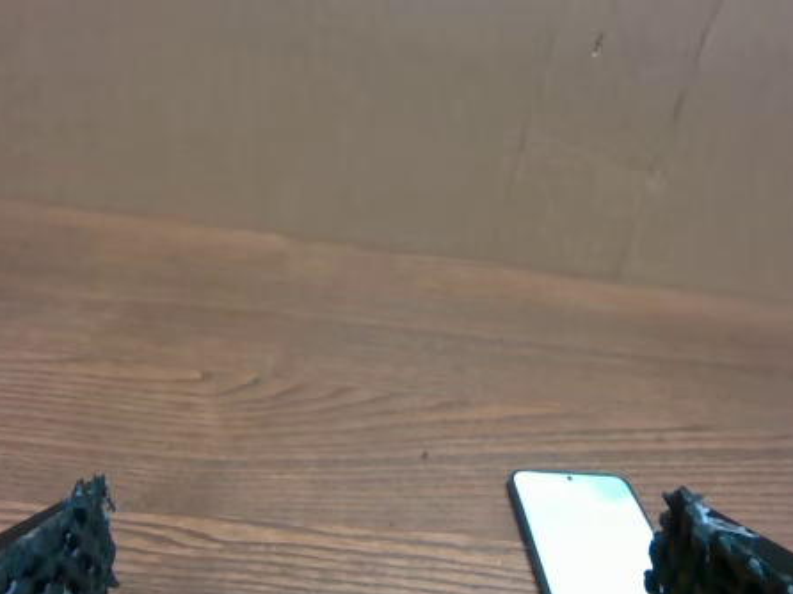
How much space is there between your fingertips and the phone near (585, 525)? I need it in mm.
Answer:
approx. 257 millimeters
